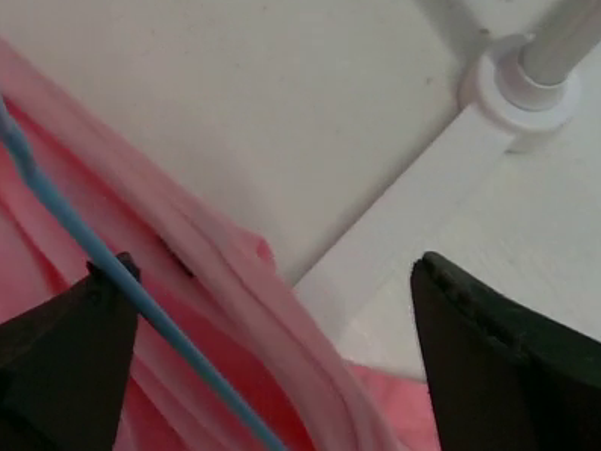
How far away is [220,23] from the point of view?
1.050 ft

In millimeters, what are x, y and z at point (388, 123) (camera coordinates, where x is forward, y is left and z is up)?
(317, -47, 55)

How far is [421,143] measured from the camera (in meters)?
0.317

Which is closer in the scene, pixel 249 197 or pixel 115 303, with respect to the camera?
pixel 115 303

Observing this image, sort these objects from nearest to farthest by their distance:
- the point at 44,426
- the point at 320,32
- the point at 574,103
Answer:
the point at 44,426 → the point at 574,103 → the point at 320,32

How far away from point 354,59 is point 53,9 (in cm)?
16.8

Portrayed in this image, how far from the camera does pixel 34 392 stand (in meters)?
0.082

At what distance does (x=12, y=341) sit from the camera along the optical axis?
0.299 ft

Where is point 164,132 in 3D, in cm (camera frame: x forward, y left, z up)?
(30.6, 7.1, 4.9)

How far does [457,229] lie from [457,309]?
0.693 ft

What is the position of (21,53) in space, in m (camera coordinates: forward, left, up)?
(0.307, 0.149, 0.092)

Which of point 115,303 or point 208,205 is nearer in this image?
point 115,303

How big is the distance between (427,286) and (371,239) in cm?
16.4

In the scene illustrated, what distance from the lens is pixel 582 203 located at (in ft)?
1.043

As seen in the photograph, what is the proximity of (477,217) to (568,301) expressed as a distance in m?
0.061

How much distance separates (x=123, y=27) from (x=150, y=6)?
19mm

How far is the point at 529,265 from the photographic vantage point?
12.18 inches

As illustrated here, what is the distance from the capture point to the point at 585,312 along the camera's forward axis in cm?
30.7

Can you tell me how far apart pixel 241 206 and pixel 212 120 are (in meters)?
0.049

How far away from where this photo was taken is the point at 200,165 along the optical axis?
0.305 metres

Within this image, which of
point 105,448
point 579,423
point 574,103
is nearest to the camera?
point 579,423

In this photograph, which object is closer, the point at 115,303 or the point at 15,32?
the point at 115,303

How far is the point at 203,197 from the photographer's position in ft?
0.990
